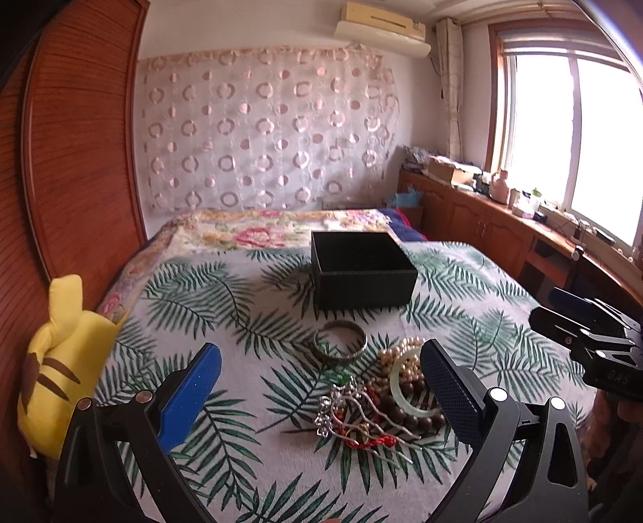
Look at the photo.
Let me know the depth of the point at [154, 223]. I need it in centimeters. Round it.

Its depth is about 190 centimeters.

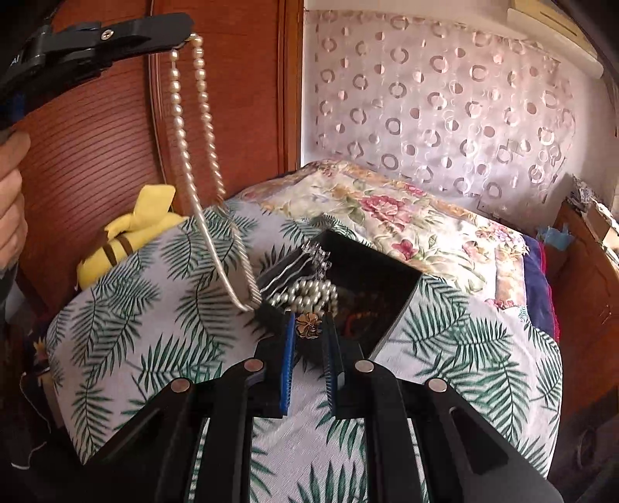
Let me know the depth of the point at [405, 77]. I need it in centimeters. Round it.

Its depth is about 133 centimeters.

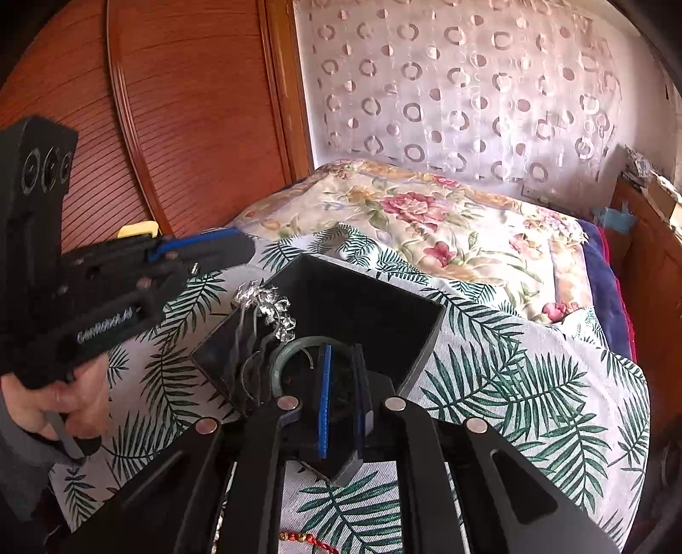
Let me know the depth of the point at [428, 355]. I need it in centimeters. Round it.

Its depth is about 17 centimeters.

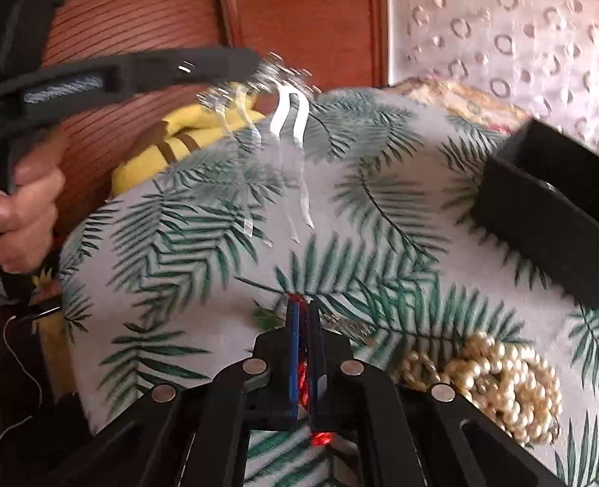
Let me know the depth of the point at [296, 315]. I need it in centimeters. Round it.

Its depth is about 11 centimeters.

